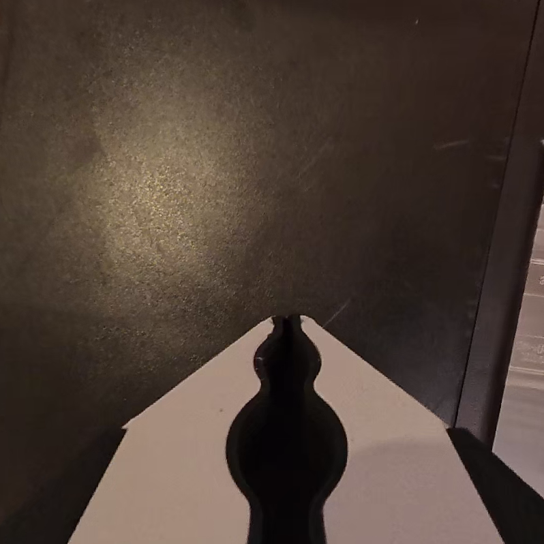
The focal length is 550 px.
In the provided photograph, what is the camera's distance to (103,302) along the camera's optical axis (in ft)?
0.510

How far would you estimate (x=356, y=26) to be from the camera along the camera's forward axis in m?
0.166

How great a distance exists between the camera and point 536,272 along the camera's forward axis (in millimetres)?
177

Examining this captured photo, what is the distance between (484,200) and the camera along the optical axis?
0.156 m

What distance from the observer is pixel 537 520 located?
0.239 feet

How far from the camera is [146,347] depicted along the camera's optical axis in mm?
152

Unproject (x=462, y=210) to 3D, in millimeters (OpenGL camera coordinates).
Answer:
(53, 15, -156)

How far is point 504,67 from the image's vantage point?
16.2 centimetres

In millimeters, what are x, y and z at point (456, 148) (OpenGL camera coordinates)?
(51, 32, -159)

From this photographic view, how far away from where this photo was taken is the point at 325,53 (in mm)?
165

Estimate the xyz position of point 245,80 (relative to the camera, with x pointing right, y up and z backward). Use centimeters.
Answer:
(-0.7, 5.0, -16.5)

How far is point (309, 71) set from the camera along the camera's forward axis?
16.4 centimetres
